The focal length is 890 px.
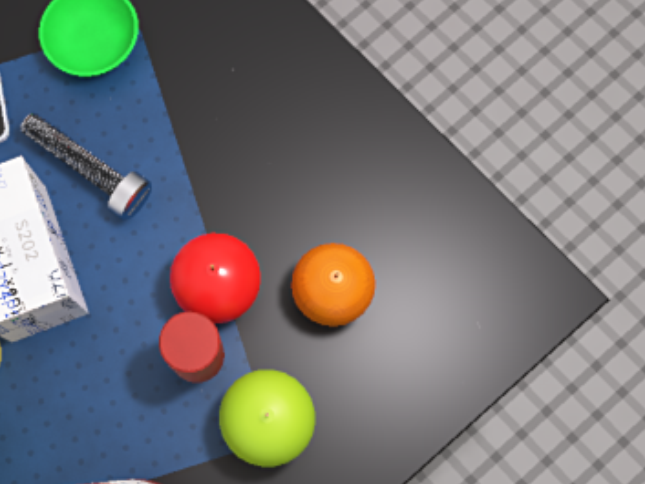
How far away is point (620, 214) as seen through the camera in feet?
4.552

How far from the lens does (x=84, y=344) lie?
689mm

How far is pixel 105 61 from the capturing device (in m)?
0.744

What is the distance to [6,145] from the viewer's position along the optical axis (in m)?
0.725

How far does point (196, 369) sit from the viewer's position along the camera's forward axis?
61.0 cm

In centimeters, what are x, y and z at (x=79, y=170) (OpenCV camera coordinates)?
(-19.6, -5.8, 70.1)

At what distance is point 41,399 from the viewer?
0.676 m

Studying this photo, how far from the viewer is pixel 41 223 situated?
0.631m

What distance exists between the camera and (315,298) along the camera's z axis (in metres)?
0.659

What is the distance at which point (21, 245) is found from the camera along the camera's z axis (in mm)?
626
